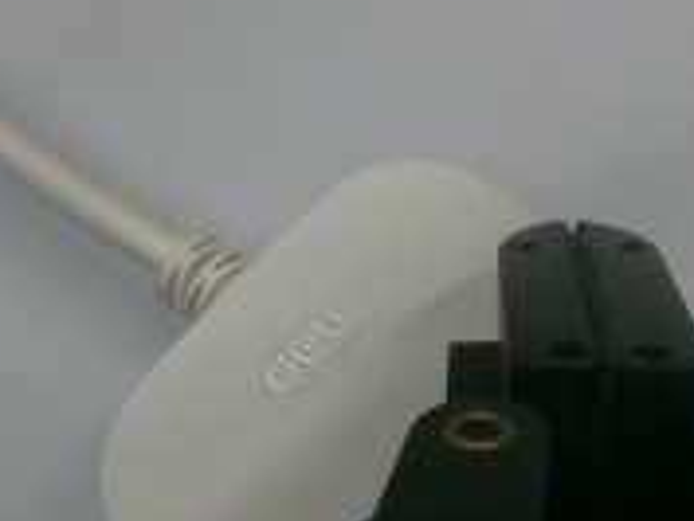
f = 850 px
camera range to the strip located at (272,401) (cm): 12
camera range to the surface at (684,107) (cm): 16
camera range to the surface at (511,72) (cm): 17
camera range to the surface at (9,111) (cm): 19
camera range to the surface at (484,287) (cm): 12
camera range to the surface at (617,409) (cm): 8
